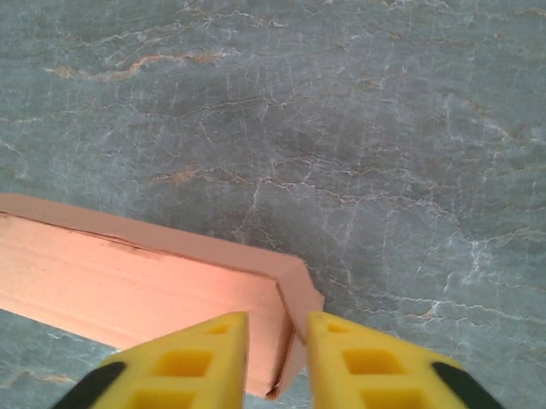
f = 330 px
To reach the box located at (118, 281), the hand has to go left.
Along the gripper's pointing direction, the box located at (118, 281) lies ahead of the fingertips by 0.04 metres.
